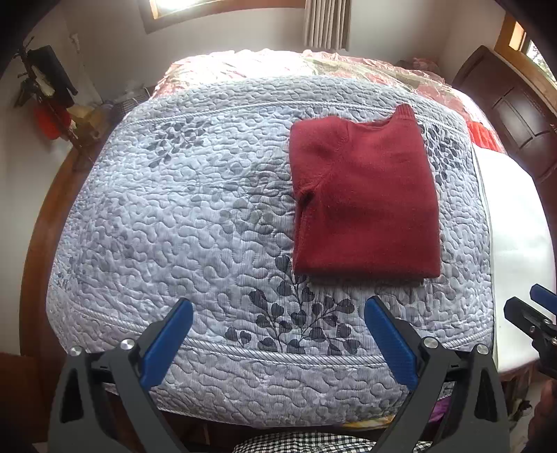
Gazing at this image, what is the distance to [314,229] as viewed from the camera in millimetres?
265

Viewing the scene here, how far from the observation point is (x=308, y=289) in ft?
0.95

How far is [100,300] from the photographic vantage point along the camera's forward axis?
10.87 inches

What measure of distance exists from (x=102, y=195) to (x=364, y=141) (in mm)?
546

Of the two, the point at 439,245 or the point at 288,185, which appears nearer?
the point at 439,245

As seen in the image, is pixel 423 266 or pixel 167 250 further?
pixel 167 250

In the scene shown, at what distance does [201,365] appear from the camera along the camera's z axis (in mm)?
260

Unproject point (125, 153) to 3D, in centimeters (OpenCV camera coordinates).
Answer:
(-39.2, -21.4, 41.5)

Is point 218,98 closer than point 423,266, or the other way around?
point 423,266

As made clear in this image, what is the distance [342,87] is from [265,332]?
0.53m

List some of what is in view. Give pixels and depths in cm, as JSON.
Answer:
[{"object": "grey quilt", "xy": [173, 243], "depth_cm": 31.3}, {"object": "ribbed collar", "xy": [406, 113], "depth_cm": 31.8}, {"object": "bed", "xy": [209, 223], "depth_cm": 32.5}, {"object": "sweater", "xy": [361, 202], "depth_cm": 28.3}]

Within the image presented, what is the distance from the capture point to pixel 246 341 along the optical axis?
274 mm

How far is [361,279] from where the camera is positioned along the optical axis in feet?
0.95

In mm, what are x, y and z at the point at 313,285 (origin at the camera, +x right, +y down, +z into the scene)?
(49, 68, 290)

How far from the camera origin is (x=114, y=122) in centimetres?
159.7

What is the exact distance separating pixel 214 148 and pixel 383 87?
1.464 ft

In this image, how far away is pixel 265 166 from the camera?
36.3 centimetres

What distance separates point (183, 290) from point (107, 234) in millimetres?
197
